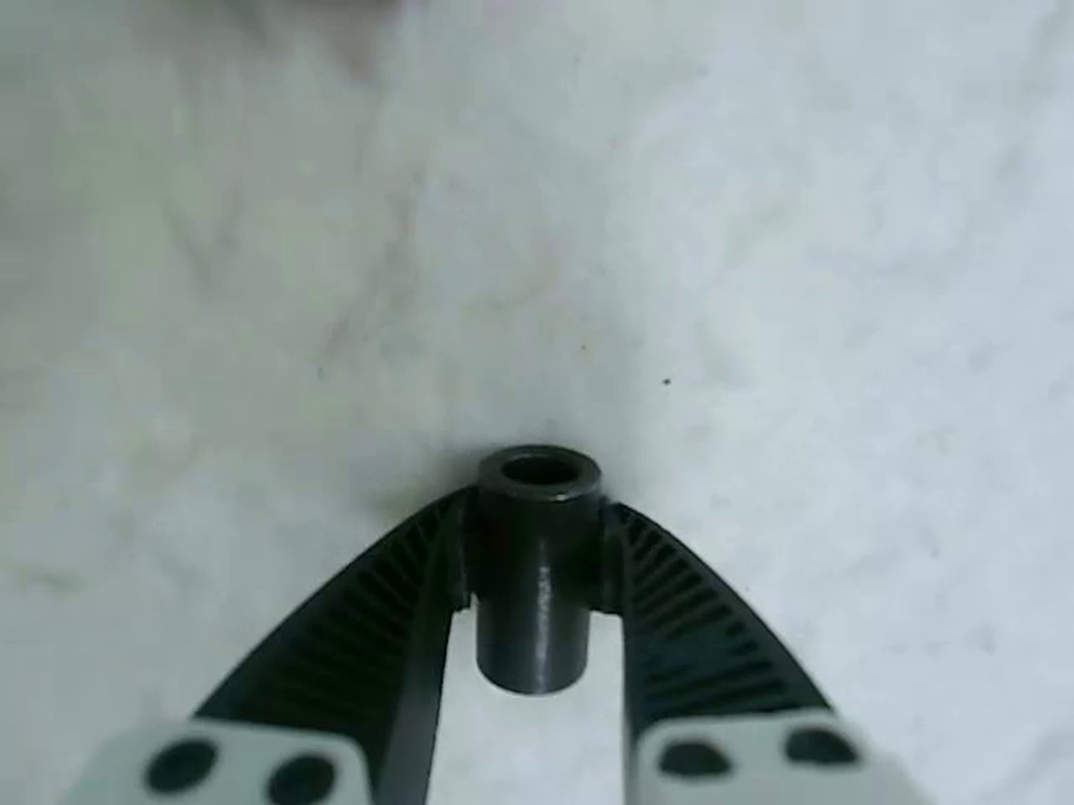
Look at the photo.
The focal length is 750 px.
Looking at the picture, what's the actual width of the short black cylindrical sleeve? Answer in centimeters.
1.9

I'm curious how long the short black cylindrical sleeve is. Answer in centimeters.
3.8

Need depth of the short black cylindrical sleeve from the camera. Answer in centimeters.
11.1

